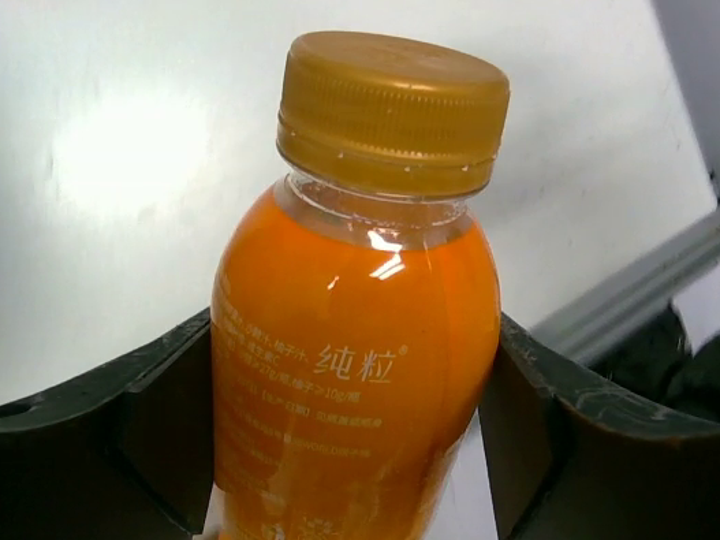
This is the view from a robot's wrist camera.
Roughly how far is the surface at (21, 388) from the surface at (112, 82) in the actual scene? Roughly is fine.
About 20 cm
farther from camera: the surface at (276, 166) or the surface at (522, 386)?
The surface at (276, 166)
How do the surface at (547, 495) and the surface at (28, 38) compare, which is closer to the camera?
The surface at (547, 495)
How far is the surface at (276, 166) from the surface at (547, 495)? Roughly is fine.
About 33 cm
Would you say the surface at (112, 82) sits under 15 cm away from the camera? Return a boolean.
False
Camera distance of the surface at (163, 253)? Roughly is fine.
About 35 cm
